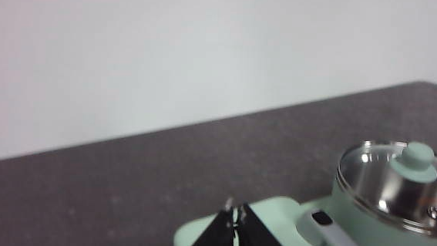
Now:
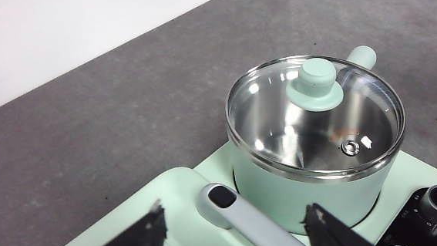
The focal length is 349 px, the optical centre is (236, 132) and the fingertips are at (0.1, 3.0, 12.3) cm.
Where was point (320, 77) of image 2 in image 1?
[420, 155]
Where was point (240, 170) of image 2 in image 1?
[337, 214]
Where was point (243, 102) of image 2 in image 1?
[354, 163]
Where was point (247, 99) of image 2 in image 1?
[357, 162]
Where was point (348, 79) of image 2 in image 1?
out of view
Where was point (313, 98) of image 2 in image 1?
[411, 170]
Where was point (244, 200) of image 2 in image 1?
[339, 226]
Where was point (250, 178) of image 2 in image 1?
[346, 220]
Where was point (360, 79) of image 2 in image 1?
out of view
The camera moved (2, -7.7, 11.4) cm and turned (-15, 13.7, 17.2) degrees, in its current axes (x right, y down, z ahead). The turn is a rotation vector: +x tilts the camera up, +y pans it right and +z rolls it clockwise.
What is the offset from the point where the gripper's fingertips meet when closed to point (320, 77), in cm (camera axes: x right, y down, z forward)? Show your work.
Match in image 1: (420, 155)
Lens distortion: small
With the camera's turn undone = (420, 155) rotated by (15, -13.7, -17.2) degrees = (314, 25)
Disparity in y = 25 − 77 = -52 px
Pixels from centre = 25 − 132 = -107 px
Depth = (focal length × move down − pixels from centre × move ahead) ÷ disparity = (349 × (-7.7) − (-107) × 11.4) ÷ (-52) = (-2687.3 − (-1219.8)) ÷ (-52) = -1467.5 ÷ (-52) = 28.2 cm
Right of the camera = (x − centre x) × depth ÷ focal length = (320 − 236) × 28.2 ÷ 349 = 6.8 cm
Down from the camera = (y − centre y) × depth ÷ focal length = (77 − 132) × 28.2 ÷ 349 = -4.4 cm
Offset = (right, down, depth) − fingertips = (6.8, -4.4, 28.2) − (0.1, 3.0, 12.3) = (6.7, -7.4, 15.9) cm
If I closed now, would that point be between the fingertips? no
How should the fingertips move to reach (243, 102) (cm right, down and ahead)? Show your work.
Match in image 1: (354, 163)
Lens distortion: small
With the camera's turn undone = (354, 163) rotated by (15, -13.7, -17.2) degrees = (259, 49)
Disparity in y = 49 − 102 = -53 px
Pixels from centre = 49 − 132 = -83 px
Depth = (focal length × move down − pixels from centre × move ahead) ÷ disparity = (349 × (-7.7) − (-83) × 11.4) ÷ (-53) = (-2687.3 − (-946.2)) ÷ (-53) = -1741.1 ÷ (-53) = 32.9 cm
Right of the camera = (x − centre x) × depth ÷ focal length = (243 − 236) × 32.9 ÷ 349 = 0.7 cm
Down from the camera = (y − centre y) × depth ÷ focal length = (102 − 132) × 32.9 ÷ 349 = -2.8 cm
Offset = (right, down, depth) − fingertips = (0.7, -2.8, 32.9) − (0.1, 3.0, 12.3) = (0.6, -5.8, 20.6) cm
If I closed now, would that point be between the fingertips? no
